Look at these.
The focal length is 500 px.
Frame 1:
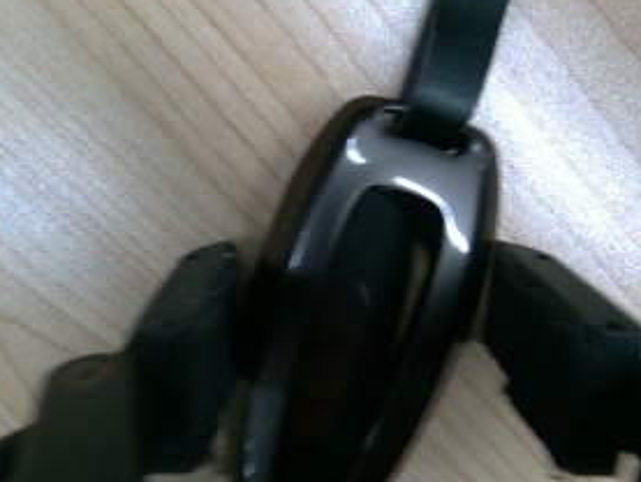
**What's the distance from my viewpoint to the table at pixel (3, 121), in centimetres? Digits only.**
10.0

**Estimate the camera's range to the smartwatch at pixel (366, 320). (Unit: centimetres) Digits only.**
8.4

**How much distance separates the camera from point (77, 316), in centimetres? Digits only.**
10.9

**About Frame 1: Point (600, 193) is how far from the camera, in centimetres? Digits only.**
10.2

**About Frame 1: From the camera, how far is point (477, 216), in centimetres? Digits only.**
8.1

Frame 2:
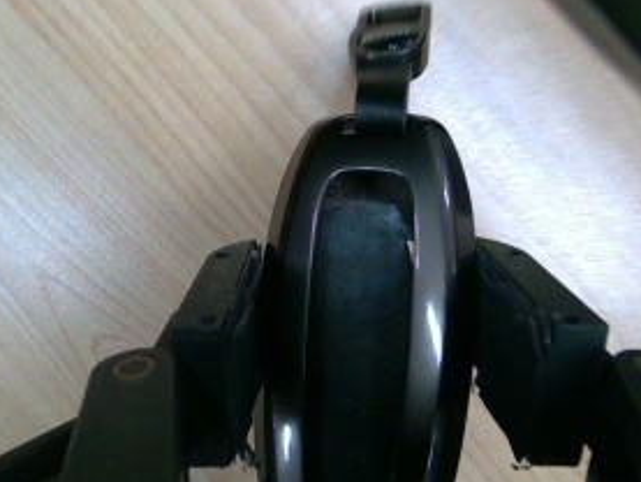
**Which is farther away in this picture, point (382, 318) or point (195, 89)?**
point (195, 89)

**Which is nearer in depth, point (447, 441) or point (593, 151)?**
point (447, 441)

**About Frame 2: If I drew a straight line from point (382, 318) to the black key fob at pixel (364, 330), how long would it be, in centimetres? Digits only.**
0.4

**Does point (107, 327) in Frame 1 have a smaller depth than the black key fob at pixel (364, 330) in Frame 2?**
No

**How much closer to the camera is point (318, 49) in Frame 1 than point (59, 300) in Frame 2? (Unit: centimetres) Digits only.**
7.8

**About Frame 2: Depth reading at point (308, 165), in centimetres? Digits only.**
9.4

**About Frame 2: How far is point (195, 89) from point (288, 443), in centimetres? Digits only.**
12.1

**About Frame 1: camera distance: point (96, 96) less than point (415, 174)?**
No

